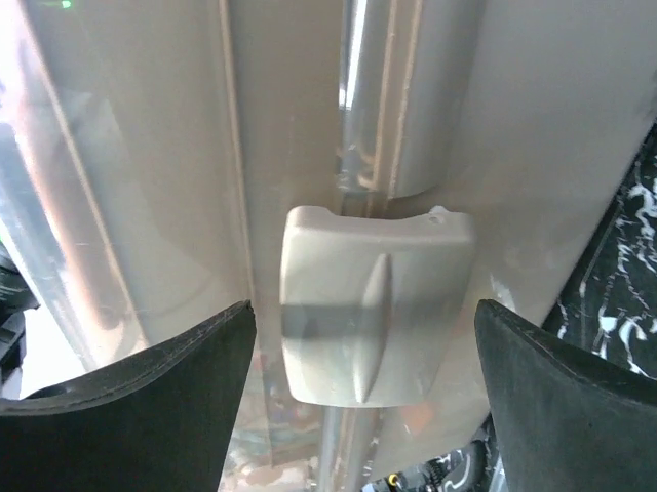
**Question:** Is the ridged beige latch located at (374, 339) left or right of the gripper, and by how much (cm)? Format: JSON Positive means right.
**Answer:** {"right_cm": 0.9}

